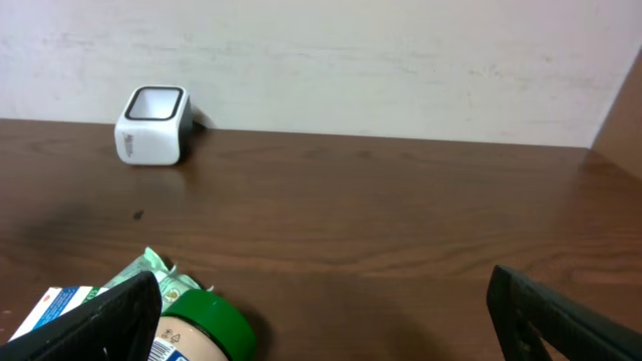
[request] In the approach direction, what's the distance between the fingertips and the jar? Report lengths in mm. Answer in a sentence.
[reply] The axial distance from the jaws to the jar is 67 mm.
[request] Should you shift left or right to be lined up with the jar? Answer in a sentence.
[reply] To line up with the jar, the gripper must shift left.
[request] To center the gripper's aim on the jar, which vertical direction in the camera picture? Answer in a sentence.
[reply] To be aimed dead at the jar, I should move in my camera view down.
